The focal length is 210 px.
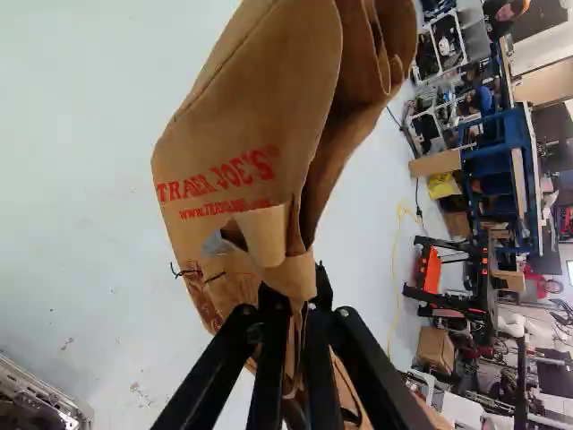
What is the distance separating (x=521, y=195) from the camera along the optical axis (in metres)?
2.409

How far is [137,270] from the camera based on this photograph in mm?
741

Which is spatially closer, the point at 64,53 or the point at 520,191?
the point at 64,53

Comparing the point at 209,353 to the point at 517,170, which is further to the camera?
the point at 517,170

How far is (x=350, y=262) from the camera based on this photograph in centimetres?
158.5

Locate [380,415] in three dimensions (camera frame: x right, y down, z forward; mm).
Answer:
(36, 80, 88)

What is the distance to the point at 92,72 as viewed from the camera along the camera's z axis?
69.9cm

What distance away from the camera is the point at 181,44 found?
907 millimetres

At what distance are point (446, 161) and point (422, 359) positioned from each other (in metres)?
2.132

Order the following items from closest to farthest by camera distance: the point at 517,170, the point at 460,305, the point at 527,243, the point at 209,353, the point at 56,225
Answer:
the point at 209,353 → the point at 56,225 → the point at 460,305 → the point at 517,170 → the point at 527,243

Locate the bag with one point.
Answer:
(225, 148)

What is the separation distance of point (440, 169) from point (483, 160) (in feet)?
2.030

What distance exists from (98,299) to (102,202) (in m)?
0.308

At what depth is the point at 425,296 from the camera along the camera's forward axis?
2.028 m

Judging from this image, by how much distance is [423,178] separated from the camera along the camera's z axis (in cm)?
284.0

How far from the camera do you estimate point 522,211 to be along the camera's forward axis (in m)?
2.570

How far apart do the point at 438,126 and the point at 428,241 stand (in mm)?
1276

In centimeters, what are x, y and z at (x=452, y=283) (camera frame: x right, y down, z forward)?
(255.8, 96.0, 343.0)
